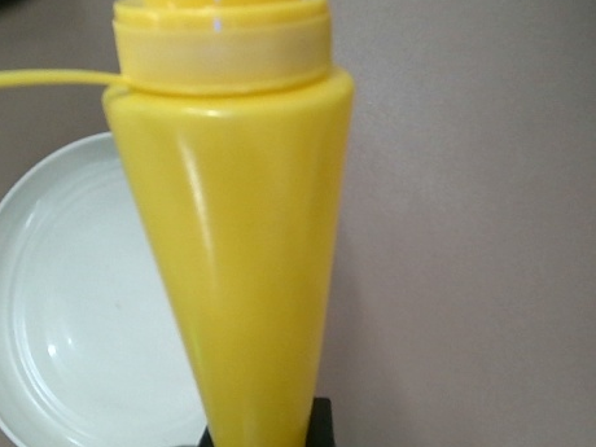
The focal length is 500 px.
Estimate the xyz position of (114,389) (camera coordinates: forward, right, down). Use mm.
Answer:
(293, -108, 98)

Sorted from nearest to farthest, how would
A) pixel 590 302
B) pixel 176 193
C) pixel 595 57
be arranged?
pixel 176 193
pixel 590 302
pixel 595 57

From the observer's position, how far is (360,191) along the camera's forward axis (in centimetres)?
29.5

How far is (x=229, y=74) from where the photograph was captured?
74mm

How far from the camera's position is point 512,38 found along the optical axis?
0.29m

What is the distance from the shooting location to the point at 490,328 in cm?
26.3

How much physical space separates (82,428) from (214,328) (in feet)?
0.81

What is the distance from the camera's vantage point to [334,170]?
0.19 metres

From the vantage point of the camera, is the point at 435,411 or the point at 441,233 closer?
the point at 435,411

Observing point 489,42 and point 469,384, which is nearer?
point 469,384

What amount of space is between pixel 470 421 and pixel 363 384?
59mm

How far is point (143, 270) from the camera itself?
0.31 meters

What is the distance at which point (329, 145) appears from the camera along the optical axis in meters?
0.19

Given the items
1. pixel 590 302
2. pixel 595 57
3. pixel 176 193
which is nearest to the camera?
pixel 176 193

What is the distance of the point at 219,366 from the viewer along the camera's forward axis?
9.4cm

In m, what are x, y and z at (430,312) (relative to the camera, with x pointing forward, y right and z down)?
(0.271, 0.073, 0.049)

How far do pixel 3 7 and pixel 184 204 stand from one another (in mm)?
402

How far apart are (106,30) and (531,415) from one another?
0.36m

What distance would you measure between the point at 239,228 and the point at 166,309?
23.3 cm

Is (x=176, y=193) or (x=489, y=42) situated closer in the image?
(x=176, y=193)

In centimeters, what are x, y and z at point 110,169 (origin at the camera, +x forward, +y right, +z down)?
(31.6, -11.6, -3.4)

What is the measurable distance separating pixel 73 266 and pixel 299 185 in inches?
10.84

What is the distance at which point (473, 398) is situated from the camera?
0.26 metres
